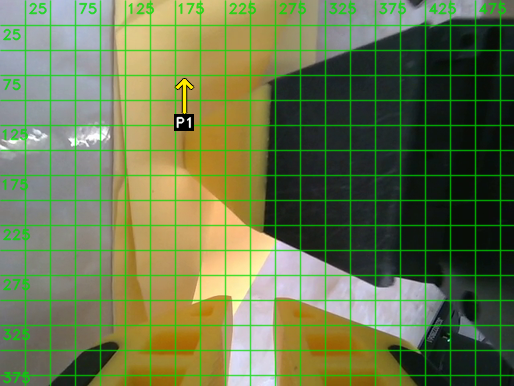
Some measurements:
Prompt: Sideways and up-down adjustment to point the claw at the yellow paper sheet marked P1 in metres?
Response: left 0.023, up 0.061

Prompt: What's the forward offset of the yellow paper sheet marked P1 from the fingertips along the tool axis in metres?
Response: 0.038

